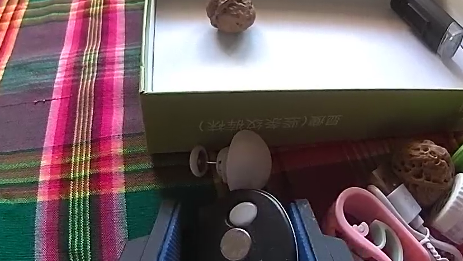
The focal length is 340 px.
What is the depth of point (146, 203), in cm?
13.0
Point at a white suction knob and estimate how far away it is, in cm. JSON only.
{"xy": [243, 158], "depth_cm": 12.3}
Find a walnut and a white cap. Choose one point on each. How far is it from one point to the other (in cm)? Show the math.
Walnut: at (230, 10), depth ≈ 18.4 cm
White cap: at (461, 206), depth ≈ 11.4 cm
Offset across the image ≈ 13.4 cm
Depth offset = 18.4 - 11.4 = 7.0 cm
Straight-line distance = sqrt(offset across the image^2 + depth offset^2) = sqrt(13.4^2 + 7.0^2) = 15.1 cm
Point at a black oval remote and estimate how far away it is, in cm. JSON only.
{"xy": [243, 256], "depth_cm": 9.7}
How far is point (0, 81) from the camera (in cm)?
16.3
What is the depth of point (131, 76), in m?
0.17
